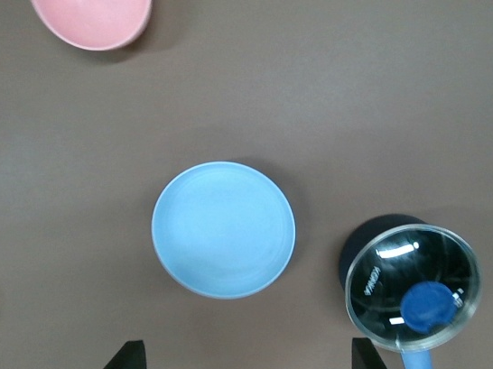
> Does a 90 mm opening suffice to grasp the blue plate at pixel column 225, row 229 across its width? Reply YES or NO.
NO
